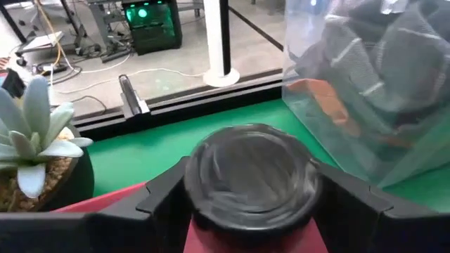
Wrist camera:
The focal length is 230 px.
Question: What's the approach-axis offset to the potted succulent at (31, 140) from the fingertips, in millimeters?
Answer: 9 millimeters

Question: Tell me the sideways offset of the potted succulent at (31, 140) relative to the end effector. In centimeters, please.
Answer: left by 11.0 centimeters

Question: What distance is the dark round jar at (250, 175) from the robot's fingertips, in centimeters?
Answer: 3.4 centimeters

